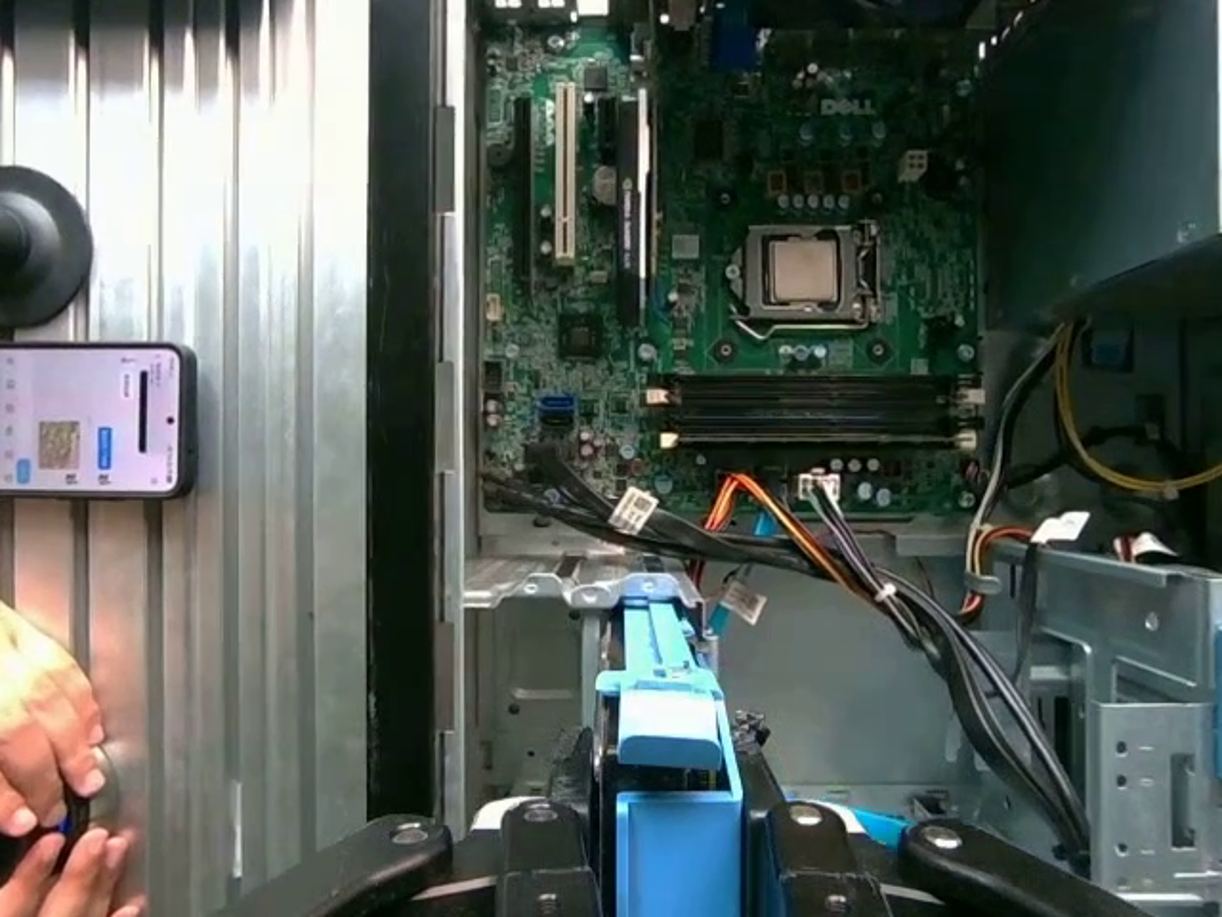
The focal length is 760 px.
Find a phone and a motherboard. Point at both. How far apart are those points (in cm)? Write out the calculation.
Phone: pixel (96, 415), depth ≈ 37.9 cm
Motherboard: pixel (732, 239), depth ≈ 37.2 cm
Offset across the image ≈ 33.2 cm
Depth offset = 37.9 − 37.2 = 0.7 cm
Total distance = √(offset across the image² + depth offset²) = √(33.2² + 0.7²) = 33.2 cm
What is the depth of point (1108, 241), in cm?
28.4
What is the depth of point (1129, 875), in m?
0.223
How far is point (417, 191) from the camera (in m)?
0.216
